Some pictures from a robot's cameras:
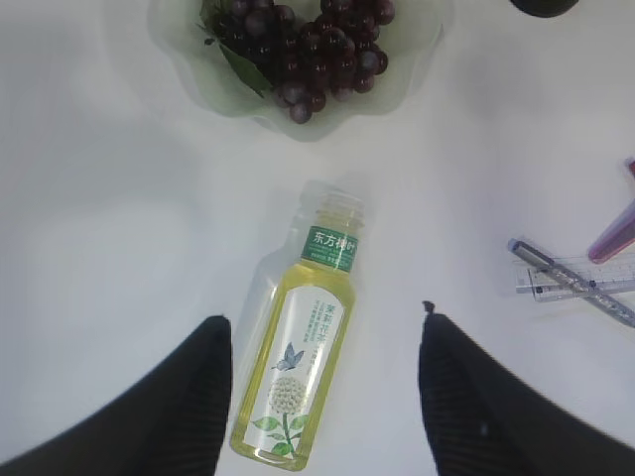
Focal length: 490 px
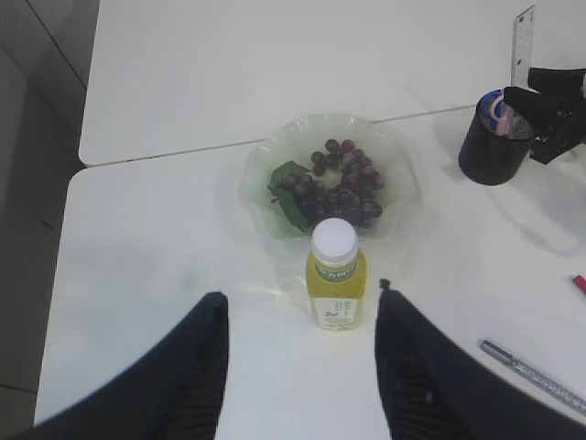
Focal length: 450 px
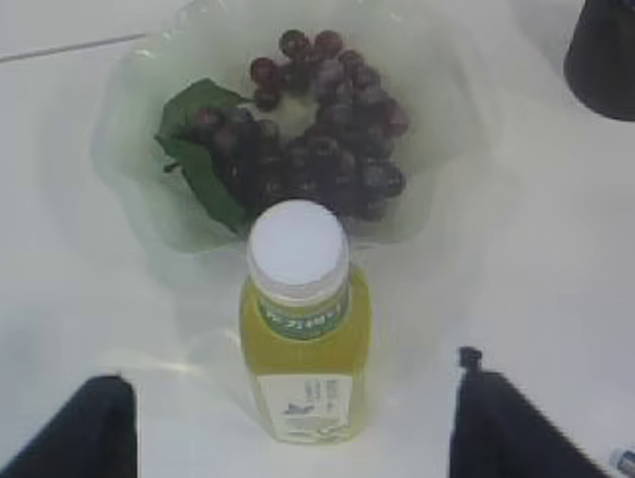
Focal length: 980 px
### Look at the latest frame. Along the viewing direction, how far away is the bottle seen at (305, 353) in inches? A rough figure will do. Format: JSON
{"result_in": 17}

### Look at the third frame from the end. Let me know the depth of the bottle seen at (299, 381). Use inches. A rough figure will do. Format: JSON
{"result_in": 14}

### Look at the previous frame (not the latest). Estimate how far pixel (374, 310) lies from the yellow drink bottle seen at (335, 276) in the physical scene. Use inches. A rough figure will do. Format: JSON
{"result_in": 7}

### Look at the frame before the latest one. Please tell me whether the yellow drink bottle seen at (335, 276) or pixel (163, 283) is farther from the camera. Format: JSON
{"result": "pixel (163, 283)"}

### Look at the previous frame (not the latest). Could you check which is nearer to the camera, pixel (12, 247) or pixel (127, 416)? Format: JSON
{"result": "pixel (127, 416)"}

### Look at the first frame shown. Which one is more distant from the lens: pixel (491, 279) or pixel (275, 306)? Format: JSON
{"result": "pixel (491, 279)"}

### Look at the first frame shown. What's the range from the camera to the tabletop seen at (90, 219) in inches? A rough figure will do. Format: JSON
{"result_in": 16}

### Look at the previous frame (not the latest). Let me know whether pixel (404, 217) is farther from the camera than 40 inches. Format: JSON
{"result": false}

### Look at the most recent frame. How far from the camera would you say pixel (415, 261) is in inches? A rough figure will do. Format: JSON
{"result_in": 24}

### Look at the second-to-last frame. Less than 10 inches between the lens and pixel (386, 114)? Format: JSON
{"result": false}

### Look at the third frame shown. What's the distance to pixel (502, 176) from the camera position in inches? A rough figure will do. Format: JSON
{"result_in": 25}

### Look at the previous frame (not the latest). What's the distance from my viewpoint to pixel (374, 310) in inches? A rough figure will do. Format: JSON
{"result_in": 22}

